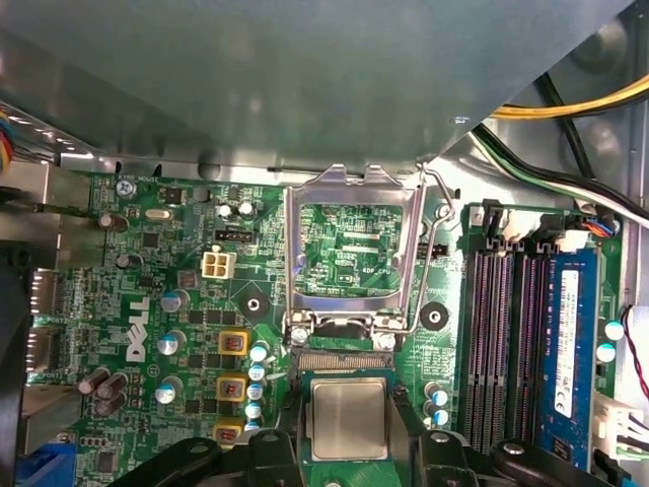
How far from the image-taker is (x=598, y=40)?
18.5 centimetres

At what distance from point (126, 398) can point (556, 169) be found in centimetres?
20.8

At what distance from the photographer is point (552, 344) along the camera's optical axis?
15.6 centimetres

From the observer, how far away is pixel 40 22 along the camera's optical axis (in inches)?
2.70

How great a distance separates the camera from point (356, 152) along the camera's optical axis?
137mm

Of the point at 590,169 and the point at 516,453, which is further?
the point at 590,169

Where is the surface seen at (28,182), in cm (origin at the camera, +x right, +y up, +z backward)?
(-10.0, 2.2, -13.4)

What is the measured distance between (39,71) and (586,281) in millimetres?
172

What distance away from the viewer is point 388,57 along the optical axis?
0.072 meters

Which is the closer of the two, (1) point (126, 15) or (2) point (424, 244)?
(1) point (126, 15)

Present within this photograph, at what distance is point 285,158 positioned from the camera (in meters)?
0.151

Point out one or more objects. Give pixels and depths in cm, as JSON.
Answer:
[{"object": "blue memory stick", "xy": [569, 355], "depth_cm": 14.5}, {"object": "motherboard socket", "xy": [345, 363], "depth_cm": 16.1}, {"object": "cpu", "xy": [347, 417], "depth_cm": 15.4}]

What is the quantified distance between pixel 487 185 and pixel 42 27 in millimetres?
162

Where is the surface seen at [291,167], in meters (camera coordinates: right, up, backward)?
(-0.014, 0.033, -0.166)

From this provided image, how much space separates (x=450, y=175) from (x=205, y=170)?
10.6 centimetres

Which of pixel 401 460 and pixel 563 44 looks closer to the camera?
pixel 563 44

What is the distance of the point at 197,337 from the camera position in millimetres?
162

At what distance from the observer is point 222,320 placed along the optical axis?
0.162m
